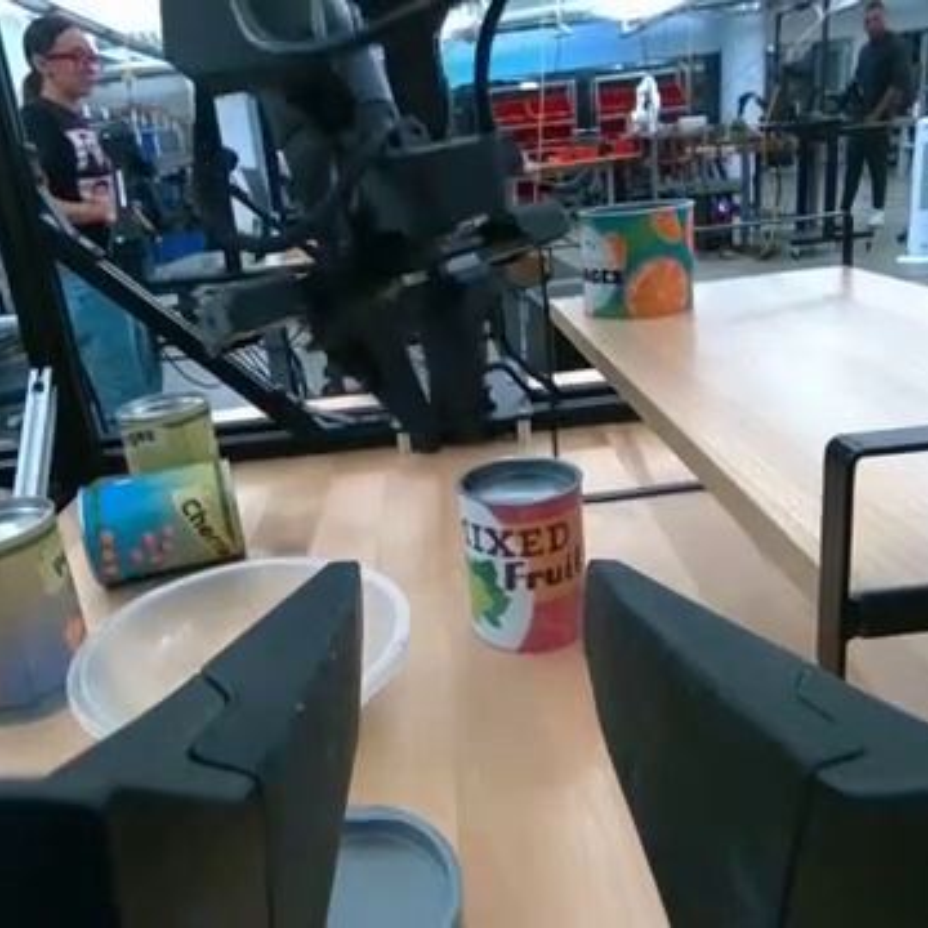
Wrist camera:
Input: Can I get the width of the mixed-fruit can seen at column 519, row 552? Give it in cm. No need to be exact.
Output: Looks like 6 cm.
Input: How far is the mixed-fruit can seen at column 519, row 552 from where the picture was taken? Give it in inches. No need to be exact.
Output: 16 in or so.
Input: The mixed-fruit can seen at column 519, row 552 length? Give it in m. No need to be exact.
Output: About 0.10 m.
